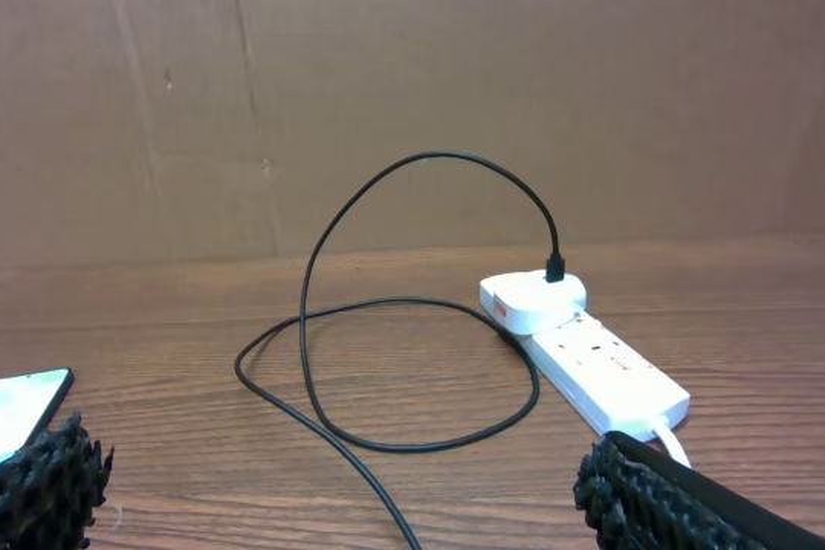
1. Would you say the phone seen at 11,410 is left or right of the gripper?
Left.
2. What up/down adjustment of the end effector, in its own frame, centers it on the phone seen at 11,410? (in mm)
194 mm down.
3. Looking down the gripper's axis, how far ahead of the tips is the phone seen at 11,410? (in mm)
Roughly 241 mm.
